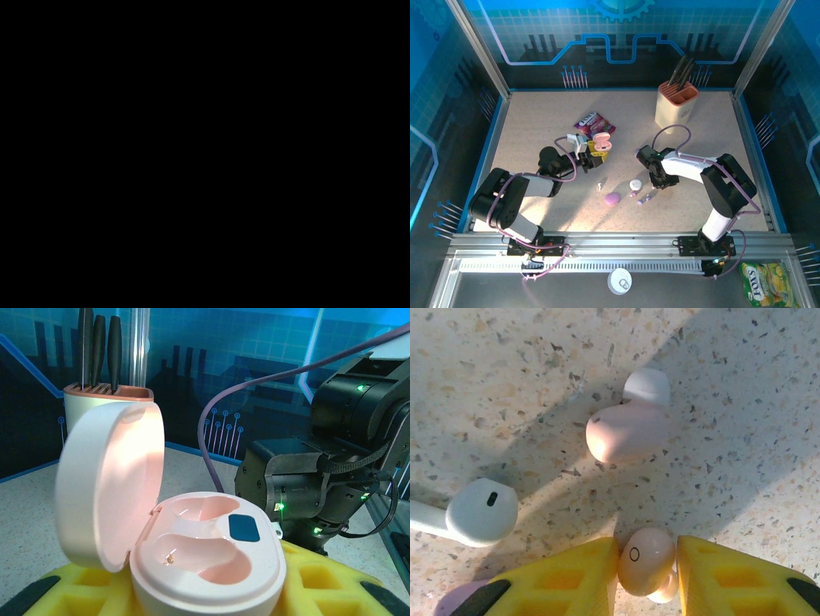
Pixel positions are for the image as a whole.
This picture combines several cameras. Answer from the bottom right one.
To line up on the white stemmed earbud near (479, 512), the camera view shows the gripper should go up.
From the end effector fingertips to the pink earbud near (644, 559) it is 1cm.
Relative to the gripper, the white stemmed earbud near (479, 512) is on the left.
